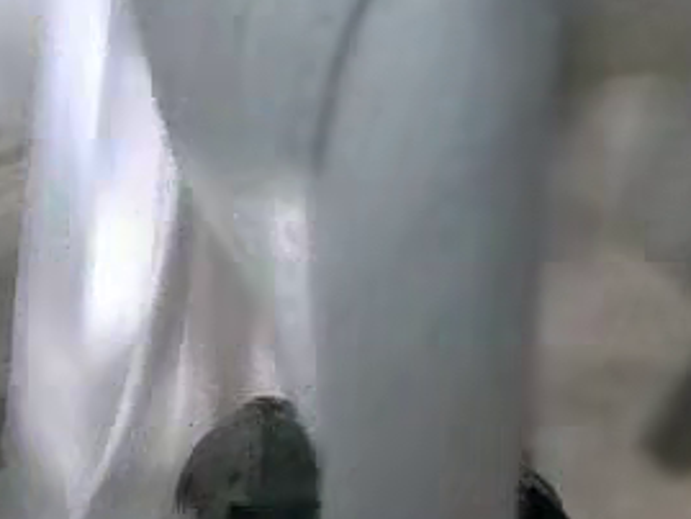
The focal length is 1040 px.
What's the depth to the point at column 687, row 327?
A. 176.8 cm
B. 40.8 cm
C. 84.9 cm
C
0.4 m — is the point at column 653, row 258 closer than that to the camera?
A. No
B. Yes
A
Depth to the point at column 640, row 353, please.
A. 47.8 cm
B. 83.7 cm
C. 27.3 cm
B
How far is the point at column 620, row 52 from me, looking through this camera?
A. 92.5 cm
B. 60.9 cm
A
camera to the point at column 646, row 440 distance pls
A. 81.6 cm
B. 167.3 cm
A
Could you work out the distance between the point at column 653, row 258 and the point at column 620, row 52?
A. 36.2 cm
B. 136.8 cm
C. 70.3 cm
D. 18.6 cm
D
